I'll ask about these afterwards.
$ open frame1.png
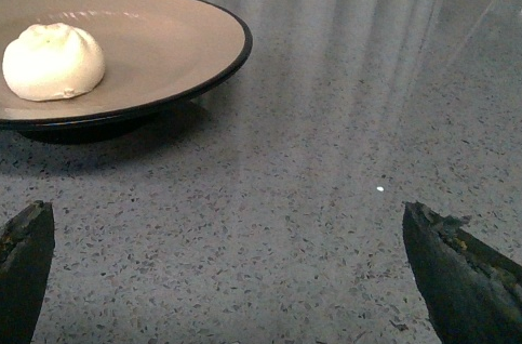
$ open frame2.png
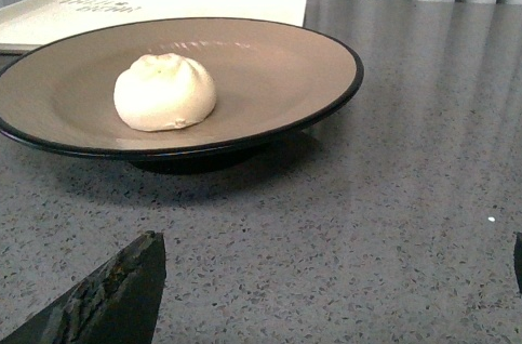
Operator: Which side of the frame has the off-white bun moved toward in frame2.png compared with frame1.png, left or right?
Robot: Right
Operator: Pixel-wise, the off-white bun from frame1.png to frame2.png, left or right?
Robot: Right
